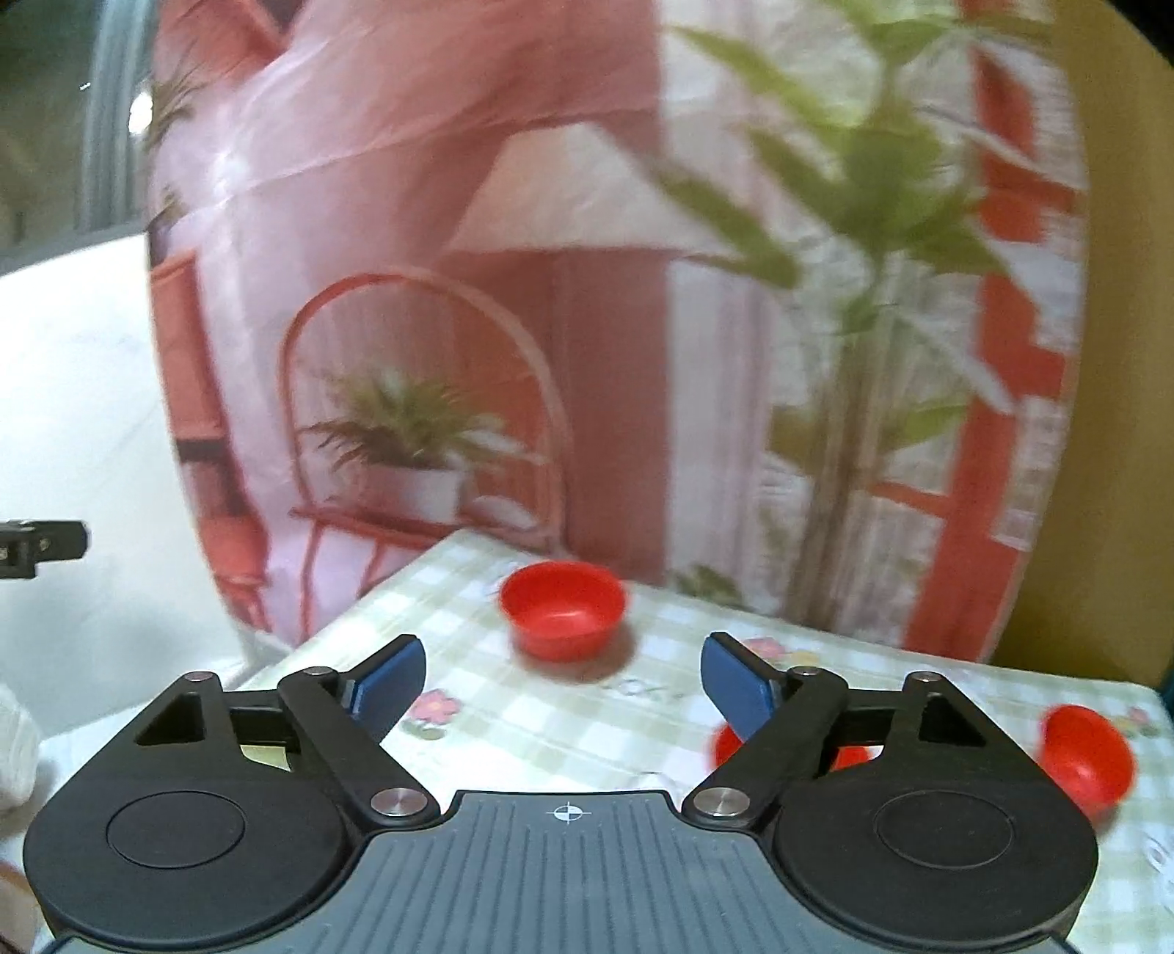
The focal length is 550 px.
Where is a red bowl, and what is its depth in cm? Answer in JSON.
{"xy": [563, 607], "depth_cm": 51.6}
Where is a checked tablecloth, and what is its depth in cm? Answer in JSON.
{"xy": [514, 720], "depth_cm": 40.4}
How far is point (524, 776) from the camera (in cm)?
35.3
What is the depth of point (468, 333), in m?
0.540
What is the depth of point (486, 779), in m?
0.349
